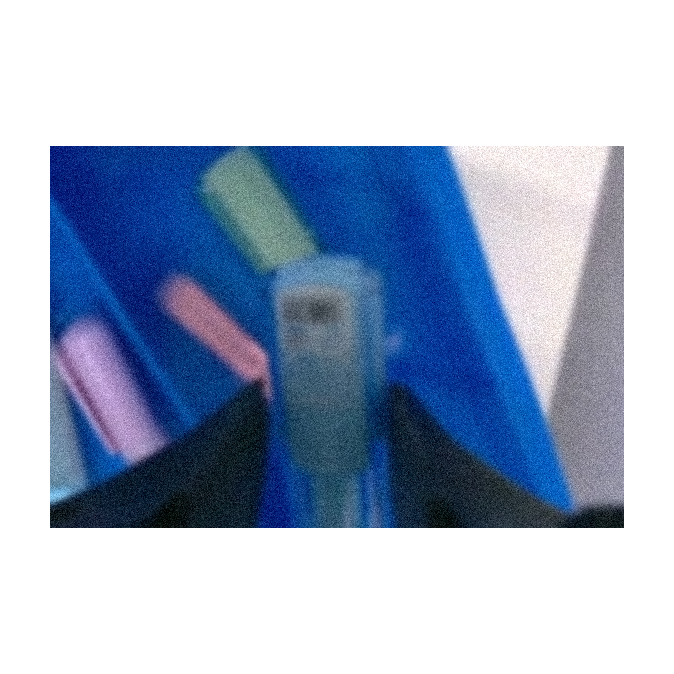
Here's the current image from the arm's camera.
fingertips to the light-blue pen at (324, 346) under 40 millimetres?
yep
